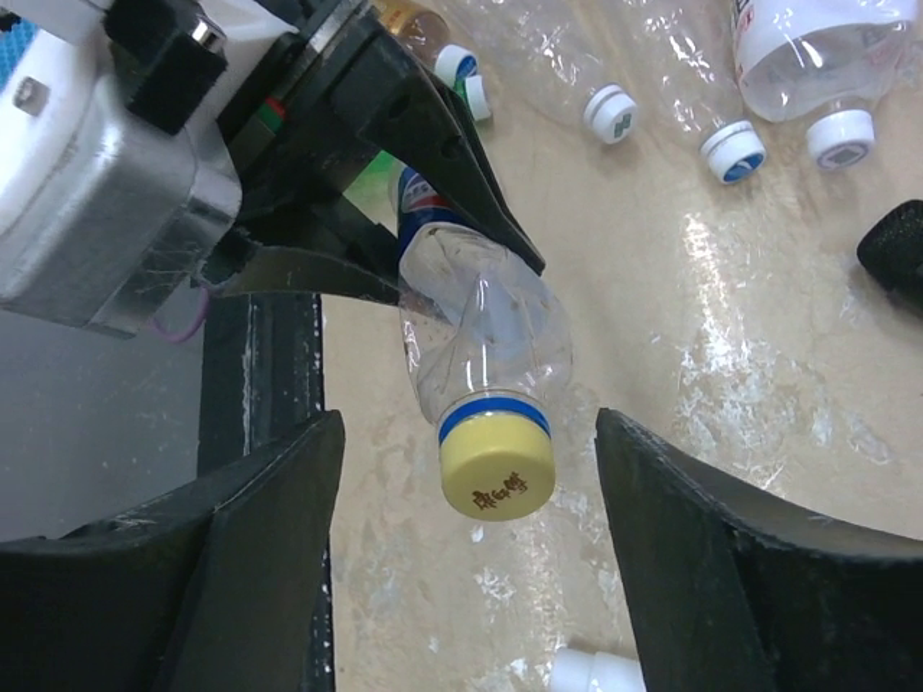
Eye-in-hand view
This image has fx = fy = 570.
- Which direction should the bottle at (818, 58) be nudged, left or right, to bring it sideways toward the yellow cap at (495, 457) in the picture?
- left
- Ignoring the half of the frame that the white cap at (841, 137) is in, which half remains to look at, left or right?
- left
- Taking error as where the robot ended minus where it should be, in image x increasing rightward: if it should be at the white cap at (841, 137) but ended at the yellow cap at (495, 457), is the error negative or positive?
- negative
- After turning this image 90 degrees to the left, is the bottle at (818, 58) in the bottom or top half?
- top
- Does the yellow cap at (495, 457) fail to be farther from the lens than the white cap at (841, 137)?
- yes
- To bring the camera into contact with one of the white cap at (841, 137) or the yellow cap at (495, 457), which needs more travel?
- the white cap
